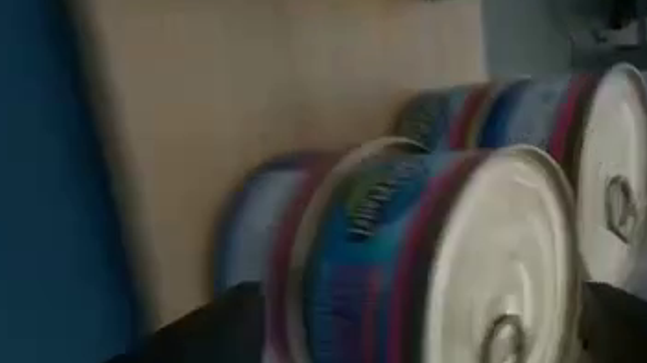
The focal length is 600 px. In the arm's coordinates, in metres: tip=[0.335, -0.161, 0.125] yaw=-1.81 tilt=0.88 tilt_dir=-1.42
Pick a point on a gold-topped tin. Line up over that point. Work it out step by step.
Gold-topped tin: pixel (454, 301)
Where the gripper would land: (160, 253)
Offset right in the picture: about 0.027 m
Offset up in the picture: about -0.006 m
Picture right, in the arm's axes = (cos(yaw), sin(yaw)) = (cos(-1.81), sin(-1.81)) = (-0.237, -0.972)
Picture up, in the arm's axes = (-sin(yaw), cos(yaw)) = (0.972, -0.237)
Move = offset right * picture right + offset up * picture up = 0.027 * (-0.237, -0.972) + (-0.006) * (0.972, -0.237) = (-0.012, -0.025) m
Goal = tip + move = (0.335, -0.161) + (-0.012, -0.025) = (0.323, -0.186) m
Distance to move = sqrt((-0.012)^2 + (-0.025)^2) = 0.028 m
Already lined up (within 0.02 m)? 0.028 >= 0.02, so no
